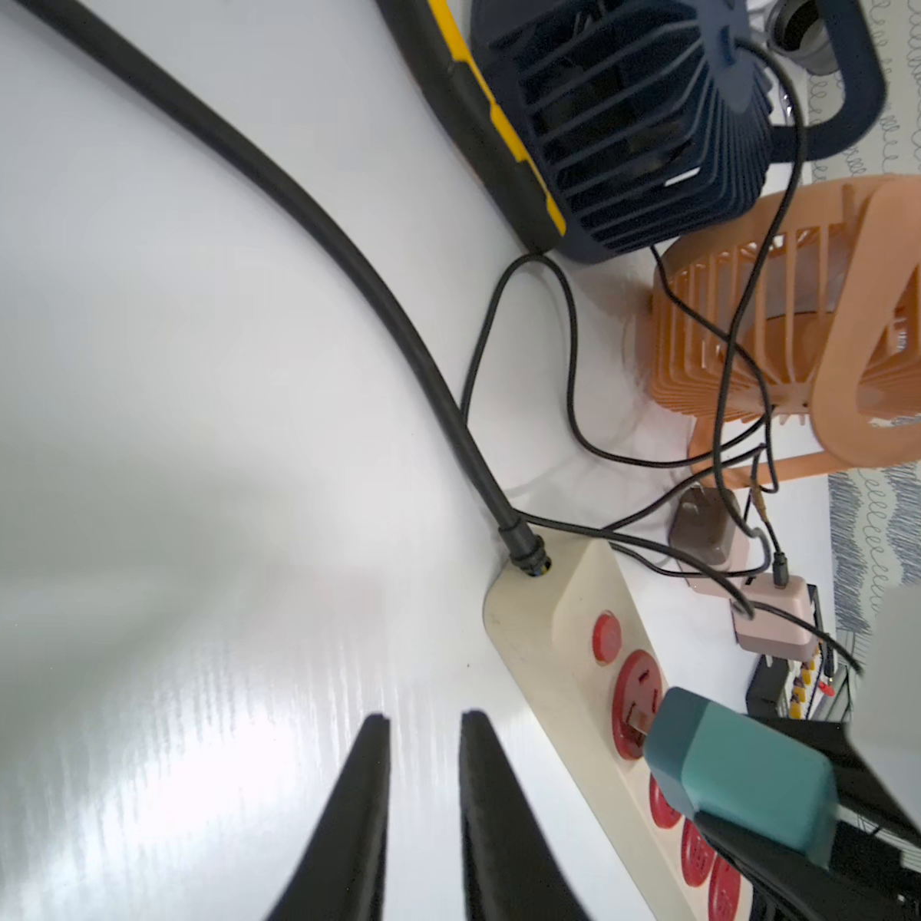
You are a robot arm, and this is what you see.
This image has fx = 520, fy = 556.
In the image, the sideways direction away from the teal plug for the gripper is left.
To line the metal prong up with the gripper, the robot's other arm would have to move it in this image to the left.
